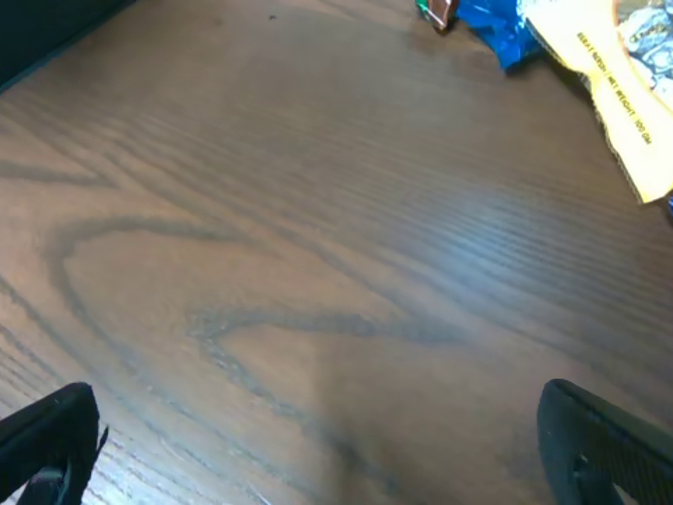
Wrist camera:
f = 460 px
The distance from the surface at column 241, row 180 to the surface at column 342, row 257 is 2.8 in.
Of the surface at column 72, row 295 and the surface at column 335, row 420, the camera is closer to the surface at column 335, row 420.
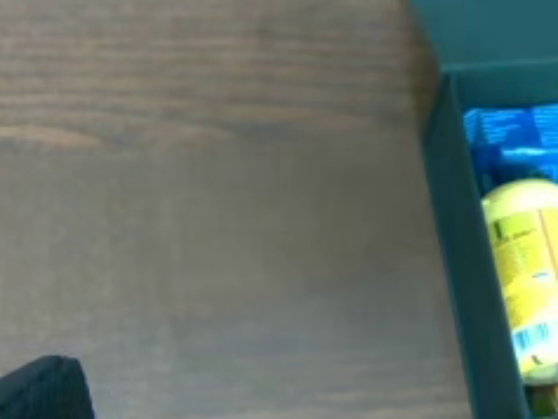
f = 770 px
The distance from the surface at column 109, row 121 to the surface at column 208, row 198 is 3.0 in.
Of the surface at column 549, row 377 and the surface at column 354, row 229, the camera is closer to the surface at column 549, row 377.
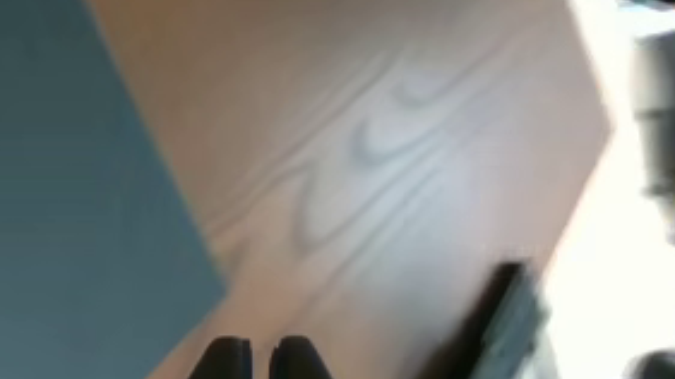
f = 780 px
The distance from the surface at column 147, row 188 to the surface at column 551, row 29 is 26.3 in.
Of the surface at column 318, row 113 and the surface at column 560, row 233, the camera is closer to the surface at column 318, row 113.
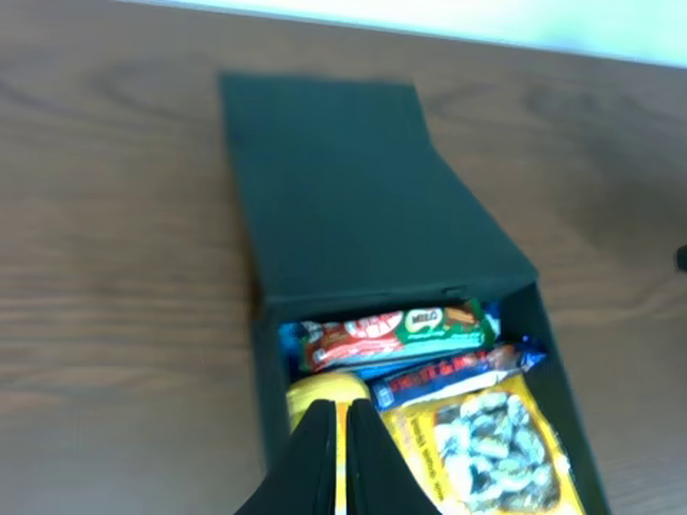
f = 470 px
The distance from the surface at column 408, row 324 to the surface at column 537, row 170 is 11.3 in.
